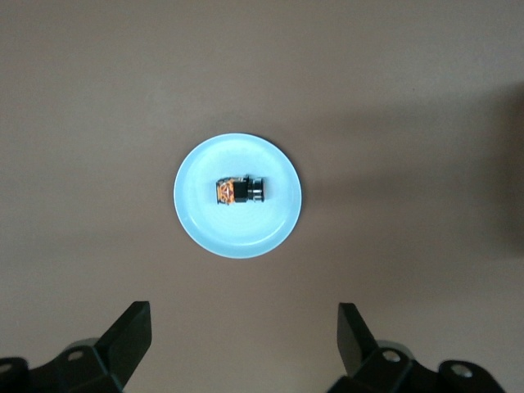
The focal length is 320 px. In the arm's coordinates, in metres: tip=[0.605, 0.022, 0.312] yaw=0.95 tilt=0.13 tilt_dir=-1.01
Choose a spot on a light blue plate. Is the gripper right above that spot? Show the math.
Light blue plate: at (246, 229)
Spot straight below the gripper: (268, 197)
Offset right in the picture ≈ -0.034 m
Offset up in the picture ≈ -0.051 m
Picture right, in the arm's axes = (cos(yaw), sin(yaw)) = (cos(0.95), sin(0.95)) = (0.582, 0.813)
Picture up, in the arm's axes = (-sin(yaw), cos(yaw)) = (-0.813, 0.582)
Move = offset right × picture right + offset up × picture up = -0.034 × (0.582, 0.813) + (-0.051) × (-0.813, 0.582) = (0.022, -0.057) m
New position = tip + move = (0.605, 0.022) + (0.022, -0.057) = (0.627, -0.035) m
Length of the move = √(0.022² + (-0.057)²) = 0.061 m
Lined up (within 0.02 m)? 0.061 ≥ 0.02, so no
